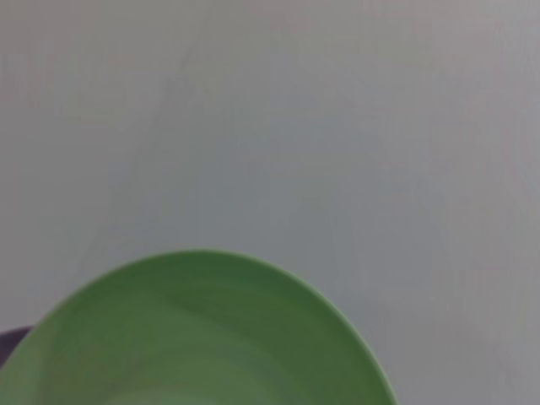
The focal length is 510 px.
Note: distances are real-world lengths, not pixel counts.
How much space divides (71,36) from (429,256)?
20.72 inches

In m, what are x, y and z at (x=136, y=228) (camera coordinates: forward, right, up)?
(0.608, -0.165, -0.029)

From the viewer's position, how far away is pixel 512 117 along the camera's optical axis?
568 millimetres

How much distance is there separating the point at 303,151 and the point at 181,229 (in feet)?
0.56

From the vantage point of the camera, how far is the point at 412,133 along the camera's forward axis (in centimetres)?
58.7

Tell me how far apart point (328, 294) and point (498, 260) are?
0.18 meters

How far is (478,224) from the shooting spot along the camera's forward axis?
54.0cm

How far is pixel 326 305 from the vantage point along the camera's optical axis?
52.9cm

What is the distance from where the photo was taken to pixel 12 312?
1.920ft

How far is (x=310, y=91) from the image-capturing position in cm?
62.7

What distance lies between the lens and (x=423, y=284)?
1.744 feet

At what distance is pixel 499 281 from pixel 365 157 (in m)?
0.19

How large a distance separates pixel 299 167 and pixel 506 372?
30.0 cm

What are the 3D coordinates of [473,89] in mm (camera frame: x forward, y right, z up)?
(589, 226, 130)

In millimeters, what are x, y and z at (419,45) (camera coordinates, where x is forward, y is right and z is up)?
(617, 173, 189)

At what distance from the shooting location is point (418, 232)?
1.805 feet

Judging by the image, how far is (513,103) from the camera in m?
0.57
